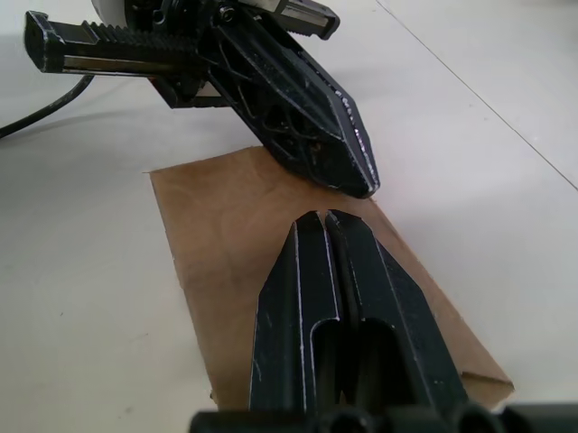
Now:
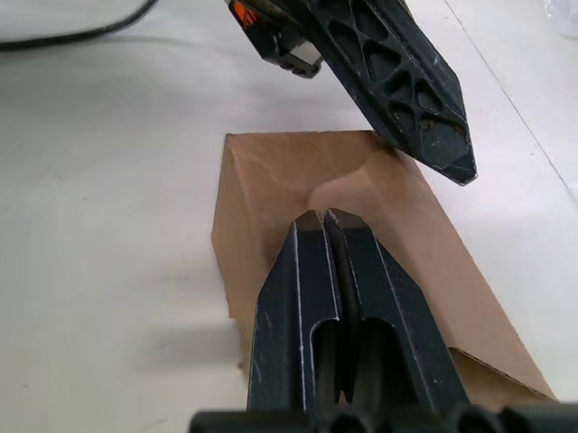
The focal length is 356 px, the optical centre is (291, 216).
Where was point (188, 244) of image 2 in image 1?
[145, 298]
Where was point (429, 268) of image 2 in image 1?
hidden
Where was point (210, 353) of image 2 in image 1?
[180, 402]
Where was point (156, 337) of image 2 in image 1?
[124, 399]
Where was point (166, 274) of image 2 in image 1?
[127, 334]
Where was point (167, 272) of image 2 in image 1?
[128, 332]
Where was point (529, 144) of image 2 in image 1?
[481, 110]
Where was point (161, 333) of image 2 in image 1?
[128, 393]
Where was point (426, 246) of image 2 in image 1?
hidden
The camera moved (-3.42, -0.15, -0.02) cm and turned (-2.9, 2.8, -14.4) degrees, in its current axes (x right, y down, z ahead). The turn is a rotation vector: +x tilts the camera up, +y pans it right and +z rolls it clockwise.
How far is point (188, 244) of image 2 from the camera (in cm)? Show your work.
Same point in image 1: (145, 298)
Lens distortion: small
Without the rotation = (145, 298) rotated by (2.9, -2.8, 14.4) degrees = (112, 240)
Shift in x = 112 - 188 = -76 px
Pixels from centre = 112 - 291 = -179 px
Depth = (focal length * move right - pixels from centre * move ahead) / shift = (356 * (-3.42) - (-179) * (-0.02)) / (-76) = (-1217.52 - 3.58) / (-76) = -1221.1 / (-76) = 16.1 cm
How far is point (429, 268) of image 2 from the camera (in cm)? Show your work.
Same point in image 1: hidden, so can't triangulate
Depth by eye ≈ 10.2 cm
